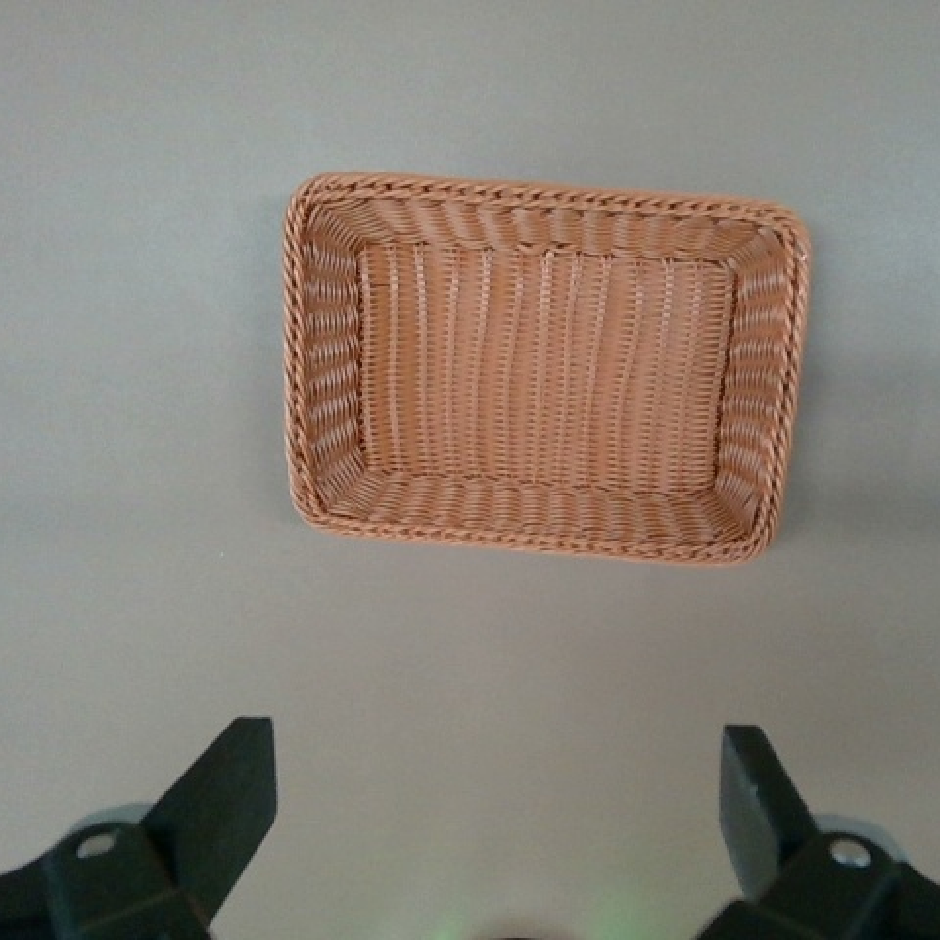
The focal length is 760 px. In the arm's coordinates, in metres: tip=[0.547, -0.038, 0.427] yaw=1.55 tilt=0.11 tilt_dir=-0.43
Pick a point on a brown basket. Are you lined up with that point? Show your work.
Brown basket: pixel (529, 367)
Spot straight below the gripper: (558, 452)
Offset right in the picture ≈ -0.020 m
Offset up in the picture ≈ 0.066 m
Picture right, in the arm's axes = (cos(yaw), sin(yaw)) = (cos(1.55), sin(1.55)) = (0.021, 1.000)
Picture up, in the arm's axes = (-sin(yaw), cos(yaw)) = (-1.000, 0.021)
Move = offset right × picture right + offset up × picture up = -0.020 × (0.021, 1.000) + 0.066 × (-1.000, 0.021) = (-0.066, -0.019) m
New position = tip + move = (0.547, -0.038) + (-0.066, -0.019) = (0.481, -0.057) m
Distance to move = √((-0.066)² + (-0.019)²) = 0.069 m
Lined up (within 0.02 m)? 0.069 ≥ 0.02, so no
